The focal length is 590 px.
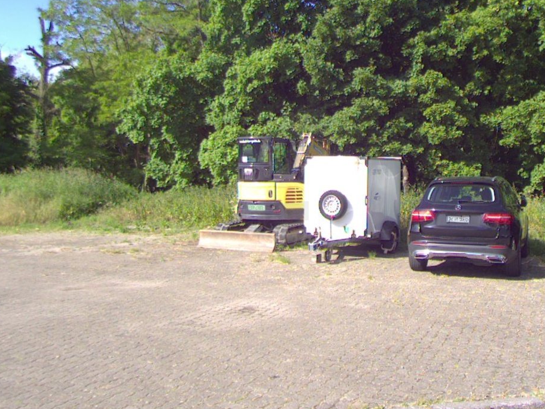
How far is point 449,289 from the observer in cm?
851

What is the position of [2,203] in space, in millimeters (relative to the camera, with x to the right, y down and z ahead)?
(-8385, -30, 19260)

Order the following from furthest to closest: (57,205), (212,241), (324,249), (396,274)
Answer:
(57,205) → (212,241) → (324,249) → (396,274)

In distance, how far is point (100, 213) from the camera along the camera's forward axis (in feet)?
63.3

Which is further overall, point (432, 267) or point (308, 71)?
point (308, 71)

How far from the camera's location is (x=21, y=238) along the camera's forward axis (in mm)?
14749

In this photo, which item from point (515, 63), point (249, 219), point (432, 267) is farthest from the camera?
point (515, 63)

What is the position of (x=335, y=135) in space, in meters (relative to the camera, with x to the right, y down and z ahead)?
(2.42, -2.53, 22.17)

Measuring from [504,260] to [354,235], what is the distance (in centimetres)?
330

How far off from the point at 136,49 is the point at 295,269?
92.7 feet

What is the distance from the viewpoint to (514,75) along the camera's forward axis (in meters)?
22.7

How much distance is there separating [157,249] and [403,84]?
1360cm

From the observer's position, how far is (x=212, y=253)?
12098 millimetres

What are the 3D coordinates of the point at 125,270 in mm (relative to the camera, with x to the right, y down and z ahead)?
(-2436, 1061, 10207)

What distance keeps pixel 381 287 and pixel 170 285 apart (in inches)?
123

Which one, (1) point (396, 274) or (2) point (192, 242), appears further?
(2) point (192, 242)

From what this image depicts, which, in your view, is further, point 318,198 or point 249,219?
point 249,219

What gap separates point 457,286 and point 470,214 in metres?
1.20

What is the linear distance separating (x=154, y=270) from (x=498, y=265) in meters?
6.06

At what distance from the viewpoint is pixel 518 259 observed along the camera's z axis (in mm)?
11059

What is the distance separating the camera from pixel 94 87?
35.1 m

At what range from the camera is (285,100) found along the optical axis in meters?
27.3

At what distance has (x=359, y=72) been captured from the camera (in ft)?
71.8
